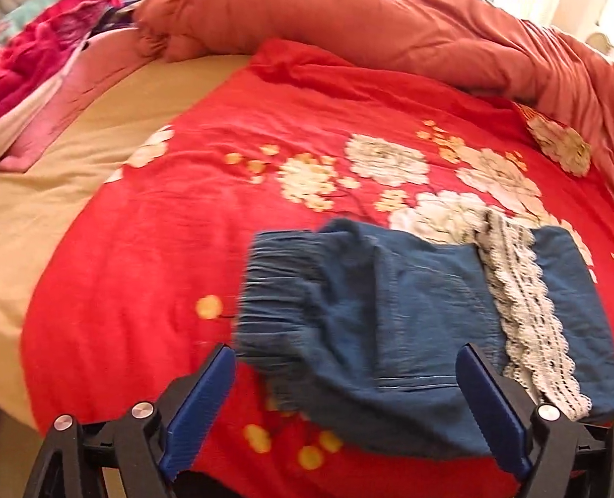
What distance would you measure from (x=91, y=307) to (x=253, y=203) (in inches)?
6.51

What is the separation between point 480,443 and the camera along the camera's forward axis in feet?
0.426

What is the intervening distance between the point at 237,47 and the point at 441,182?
0.564m

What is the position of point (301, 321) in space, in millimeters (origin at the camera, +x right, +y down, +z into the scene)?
(-3, 36, 153)

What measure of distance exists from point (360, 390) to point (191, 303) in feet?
0.415

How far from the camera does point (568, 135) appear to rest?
1.354ft

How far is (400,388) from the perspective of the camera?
13.9 centimetres

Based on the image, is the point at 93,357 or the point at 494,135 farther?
the point at 494,135

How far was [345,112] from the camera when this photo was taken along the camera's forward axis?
0.445m

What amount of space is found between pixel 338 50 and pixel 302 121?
270 millimetres

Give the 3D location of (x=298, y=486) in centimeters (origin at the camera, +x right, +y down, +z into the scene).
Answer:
(-0.9, 13.9, 14.4)

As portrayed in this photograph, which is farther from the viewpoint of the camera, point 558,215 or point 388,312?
point 558,215

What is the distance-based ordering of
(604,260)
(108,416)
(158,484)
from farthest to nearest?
(604,260), (108,416), (158,484)

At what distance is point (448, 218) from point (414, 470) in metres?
0.247

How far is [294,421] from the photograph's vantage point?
0.524 ft

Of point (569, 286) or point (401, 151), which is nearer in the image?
point (569, 286)

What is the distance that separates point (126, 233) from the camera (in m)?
0.227

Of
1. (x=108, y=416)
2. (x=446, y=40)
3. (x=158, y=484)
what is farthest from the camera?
(x=446, y=40)

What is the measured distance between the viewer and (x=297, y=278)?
167 mm

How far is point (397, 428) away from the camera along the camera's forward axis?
0.132 metres

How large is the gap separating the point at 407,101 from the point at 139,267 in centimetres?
50.3

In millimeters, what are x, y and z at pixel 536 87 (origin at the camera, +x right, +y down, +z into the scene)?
(476, -363, 463)

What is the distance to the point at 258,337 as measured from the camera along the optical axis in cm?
14.5
